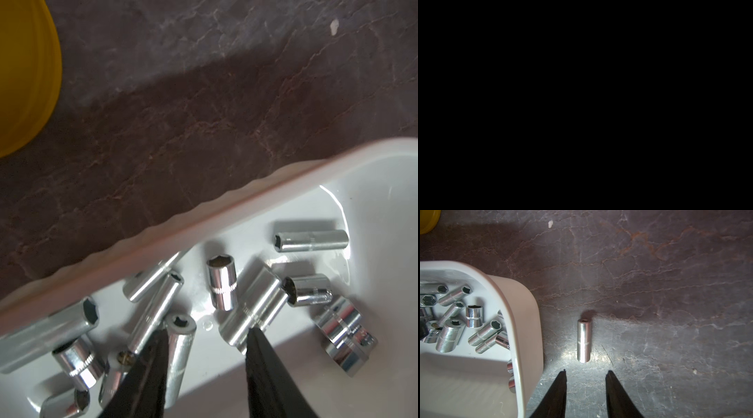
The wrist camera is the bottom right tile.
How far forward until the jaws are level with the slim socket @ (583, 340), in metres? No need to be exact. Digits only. 0.05
